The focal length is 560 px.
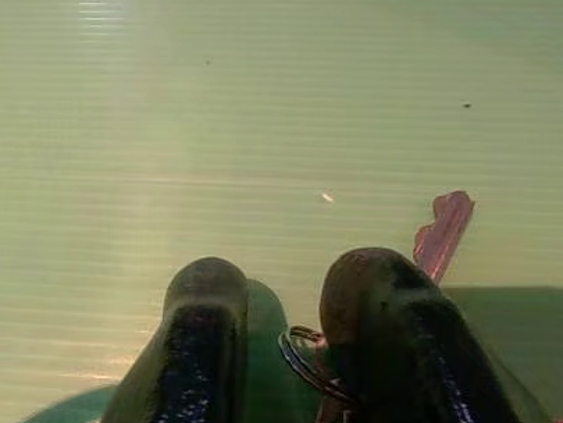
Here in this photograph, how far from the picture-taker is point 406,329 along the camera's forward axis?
7.4cm

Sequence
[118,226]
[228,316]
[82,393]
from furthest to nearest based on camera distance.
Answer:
[118,226] > [82,393] > [228,316]

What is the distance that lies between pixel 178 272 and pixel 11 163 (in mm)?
59

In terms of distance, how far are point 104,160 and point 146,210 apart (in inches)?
0.79

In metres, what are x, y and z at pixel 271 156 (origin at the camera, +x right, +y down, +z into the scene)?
(-0.002, -0.013, 0.138)

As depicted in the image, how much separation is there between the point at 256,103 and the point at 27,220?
0.064 m

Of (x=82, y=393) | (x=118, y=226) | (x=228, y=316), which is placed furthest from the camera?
(x=118, y=226)

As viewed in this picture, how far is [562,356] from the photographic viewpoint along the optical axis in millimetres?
108

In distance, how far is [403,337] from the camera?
2.86 inches

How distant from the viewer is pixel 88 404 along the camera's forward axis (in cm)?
10.3

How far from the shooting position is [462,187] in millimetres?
130

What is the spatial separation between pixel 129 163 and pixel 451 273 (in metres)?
0.079

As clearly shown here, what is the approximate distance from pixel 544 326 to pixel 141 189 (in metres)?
0.092

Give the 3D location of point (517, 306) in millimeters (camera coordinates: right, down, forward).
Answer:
(47, 19, 114)

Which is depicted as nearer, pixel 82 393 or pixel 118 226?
pixel 82 393

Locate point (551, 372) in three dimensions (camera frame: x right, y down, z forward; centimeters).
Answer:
(5.1, 3.0, 10.6)

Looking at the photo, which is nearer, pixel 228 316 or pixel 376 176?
pixel 228 316

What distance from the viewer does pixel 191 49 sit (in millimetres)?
161

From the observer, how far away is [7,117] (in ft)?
0.491

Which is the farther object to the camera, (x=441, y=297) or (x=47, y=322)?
(x=47, y=322)

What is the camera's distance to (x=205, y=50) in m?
0.161

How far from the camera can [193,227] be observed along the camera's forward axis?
0.414ft

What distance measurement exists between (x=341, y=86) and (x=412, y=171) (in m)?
0.033
